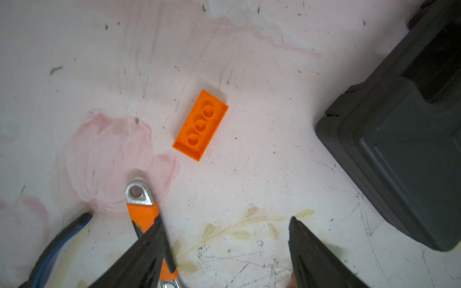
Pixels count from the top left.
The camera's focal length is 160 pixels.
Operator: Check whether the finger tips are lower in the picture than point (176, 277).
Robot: no
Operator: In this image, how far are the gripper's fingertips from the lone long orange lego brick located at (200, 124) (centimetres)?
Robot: 10.0
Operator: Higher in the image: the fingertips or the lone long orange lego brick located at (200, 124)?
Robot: the lone long orange lego brick located at (200, 124)
